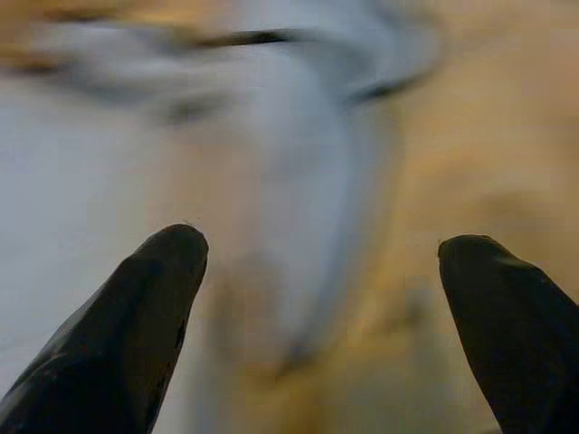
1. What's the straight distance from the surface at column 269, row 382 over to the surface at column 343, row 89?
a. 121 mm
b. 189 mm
a.
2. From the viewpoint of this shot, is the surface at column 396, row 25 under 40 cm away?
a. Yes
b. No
a.
